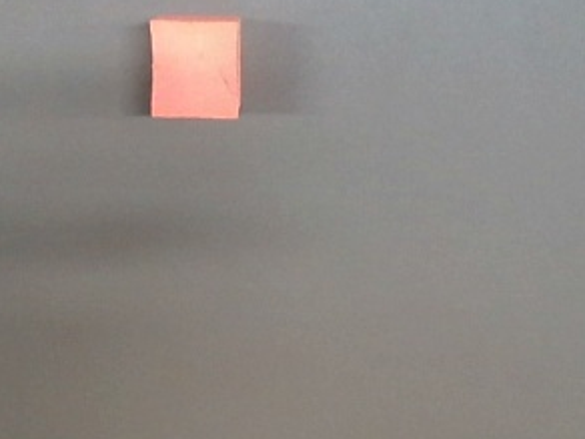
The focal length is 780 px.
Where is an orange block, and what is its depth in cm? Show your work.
Pixel: (195, 47)
Opposite edges: (195, 17), (195, 117)
Apparent span = 117 - 17 = 100 px
Physical span ≈ 6.8 cm
Depth = focal length * physical span / apparent span = 780 * 6.8 / 100 = 53.0 cm
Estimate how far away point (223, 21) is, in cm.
54.7
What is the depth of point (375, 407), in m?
0.638
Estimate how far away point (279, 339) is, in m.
0.622
